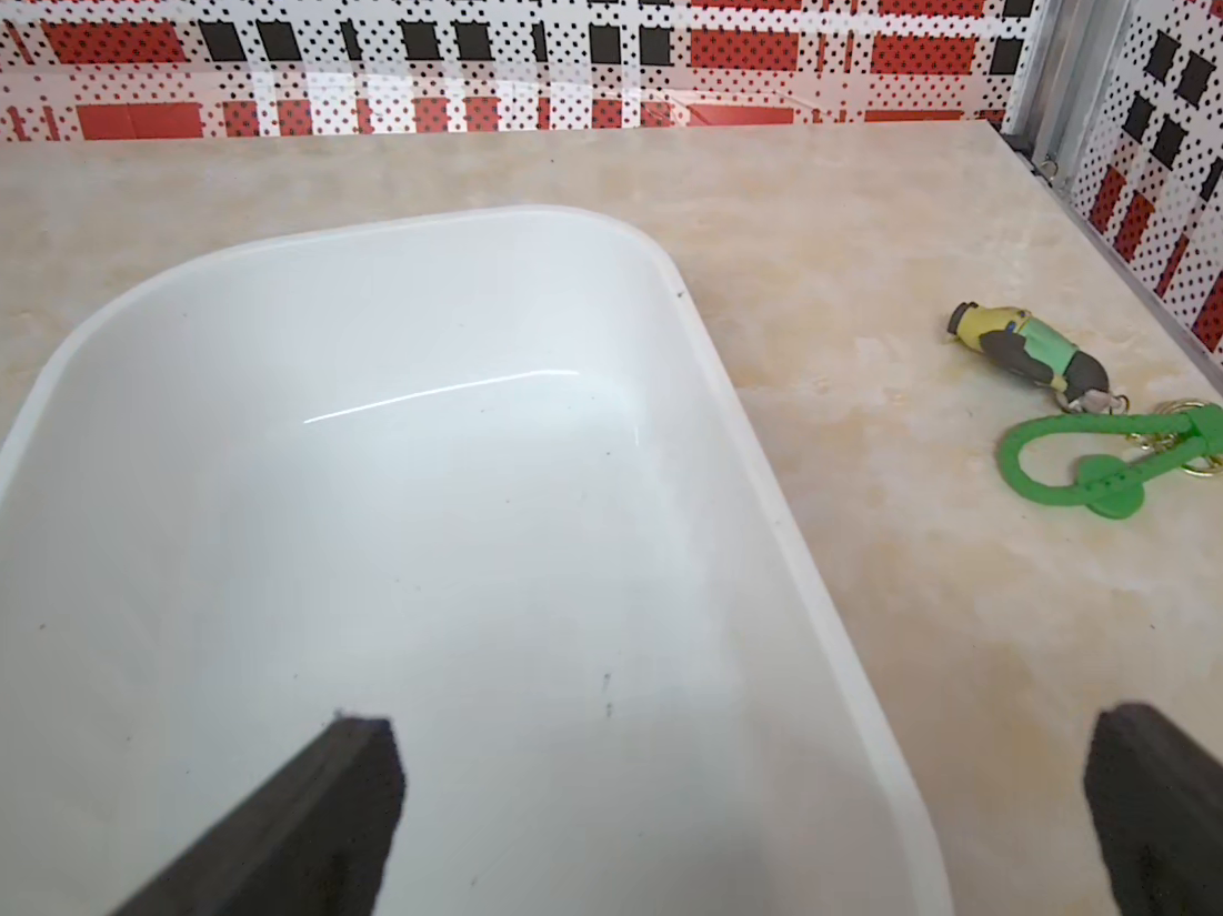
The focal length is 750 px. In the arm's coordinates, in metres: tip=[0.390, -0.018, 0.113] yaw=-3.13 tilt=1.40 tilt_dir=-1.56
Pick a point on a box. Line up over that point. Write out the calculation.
Box: at (412, 556)
Going straight down, the gripper lands: below the image
Error right in the image ≈ -0.096 m
Error up in the image ≈ 0.104 m
Image right, in the arm's axes = (cos(yaw), sin(yaw)) = (cos(-3.13), sin(-3.13)) = (-1.000, -0.012)
Image up, in the arm's axes = (-sin(yaw), cos(yaw)) = (0.012, -1.000)
Move = error right × image right + error up × image up = -0.096 × (-1.000, -0.012) + 0.104 × (0.012, -1.000) = (0.097, -0.103) m
Goal = tip + move = (0.390, -0.018) + (0.097, -0.103) = (0.487, -0.121) m
Distance to move = √(0.097² + (-0.103)²) = 0.141 m
Lined up before moving (within 0.02 m)? 0.141 ≥ 0.02, so no
